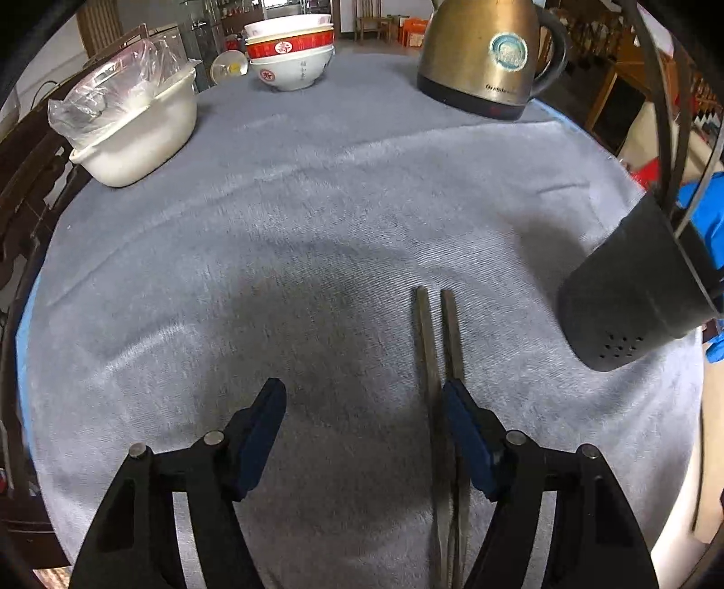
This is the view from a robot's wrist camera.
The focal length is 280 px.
Which of these two is further from the camera: point (425, 207), point (145, 349)? Tell me briefly.
Probably point (425, 207).
Camera-wise, point (302, 409) or point (555, 296), which is closer? Answer in a sentence.
Point (302, 409) is closer.
Estimate the true distance between point (575, 465) and point (470, 437). Round it. Tell me briefly.
~4 cm
